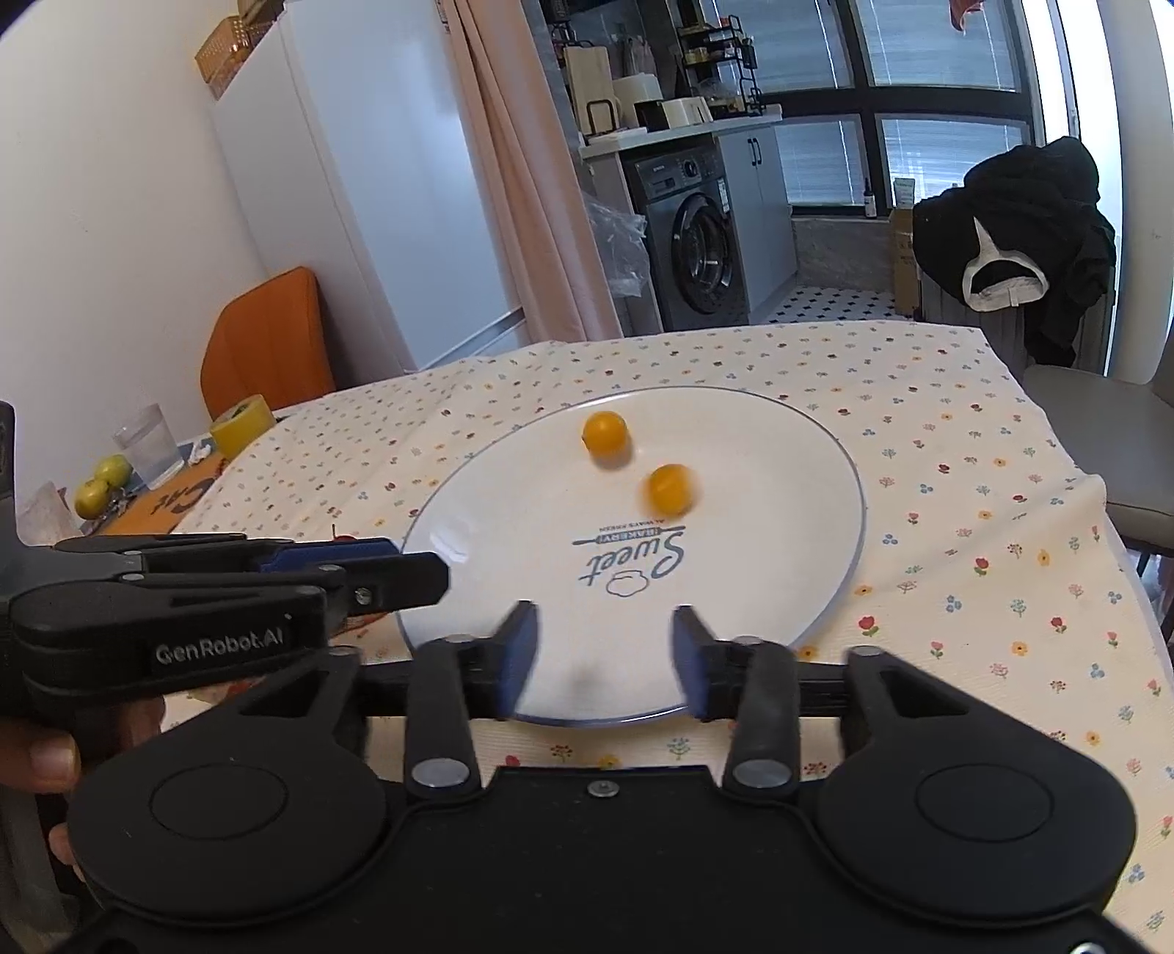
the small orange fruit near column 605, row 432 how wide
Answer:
2.5 centimetres
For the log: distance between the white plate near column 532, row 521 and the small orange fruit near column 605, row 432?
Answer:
6.2 centimetres
